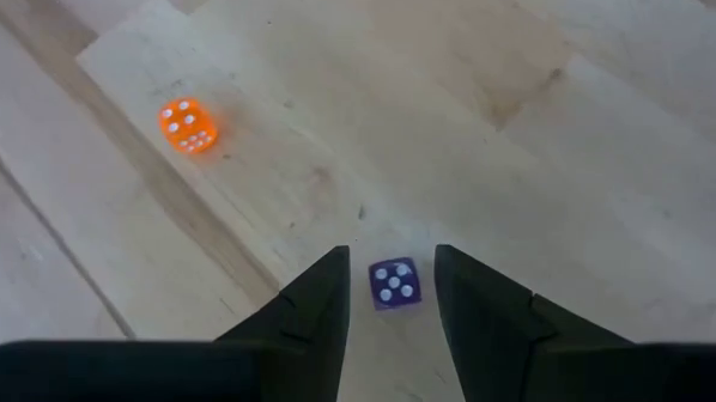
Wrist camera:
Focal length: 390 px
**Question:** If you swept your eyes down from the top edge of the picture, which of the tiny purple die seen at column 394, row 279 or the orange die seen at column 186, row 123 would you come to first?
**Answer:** The orange die

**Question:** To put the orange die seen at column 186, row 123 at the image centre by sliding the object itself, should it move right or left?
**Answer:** Right

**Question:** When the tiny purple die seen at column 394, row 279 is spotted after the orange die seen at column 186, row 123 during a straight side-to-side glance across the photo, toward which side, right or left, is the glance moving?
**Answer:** Right

